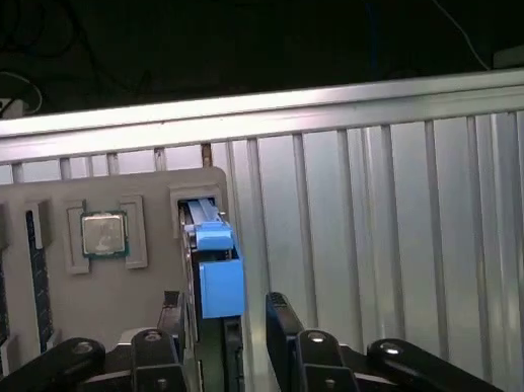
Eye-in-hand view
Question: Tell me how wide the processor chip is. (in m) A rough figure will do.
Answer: Approximately 0.03 m.

